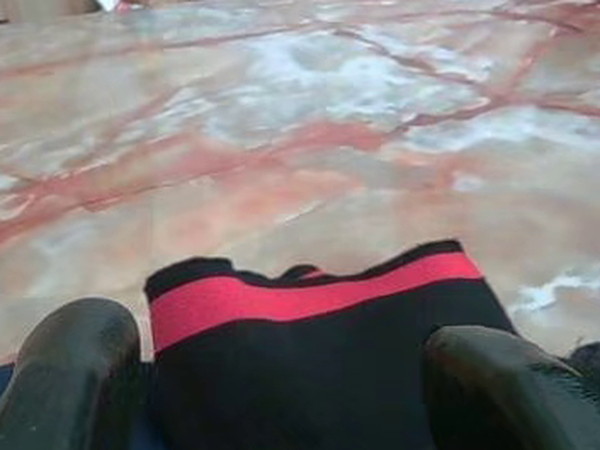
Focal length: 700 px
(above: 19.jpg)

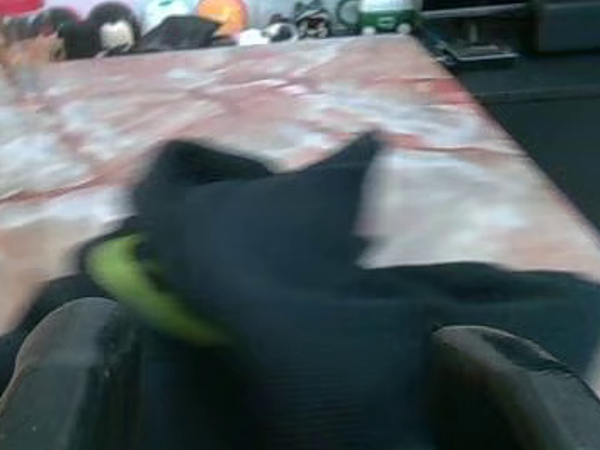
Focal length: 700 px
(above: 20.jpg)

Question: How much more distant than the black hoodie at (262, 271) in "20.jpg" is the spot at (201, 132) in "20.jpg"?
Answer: 349 mm

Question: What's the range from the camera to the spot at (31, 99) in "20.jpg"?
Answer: 652 mm

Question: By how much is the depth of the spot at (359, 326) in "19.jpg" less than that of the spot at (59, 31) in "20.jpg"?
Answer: 1032 mm

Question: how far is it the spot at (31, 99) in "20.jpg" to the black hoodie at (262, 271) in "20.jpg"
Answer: 531 mm

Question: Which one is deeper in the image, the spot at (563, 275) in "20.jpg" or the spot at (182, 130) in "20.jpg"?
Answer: the spot at (182, 130) in "20.jpg"

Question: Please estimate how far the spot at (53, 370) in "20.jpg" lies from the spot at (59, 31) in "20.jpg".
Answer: 1259 mm

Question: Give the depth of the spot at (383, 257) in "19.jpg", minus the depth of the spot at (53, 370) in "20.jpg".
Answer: 247 mm

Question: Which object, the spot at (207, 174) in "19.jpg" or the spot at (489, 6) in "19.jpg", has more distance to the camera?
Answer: the spot at (489, 6) in "19.jpg"

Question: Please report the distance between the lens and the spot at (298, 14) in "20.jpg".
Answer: 1340 mm

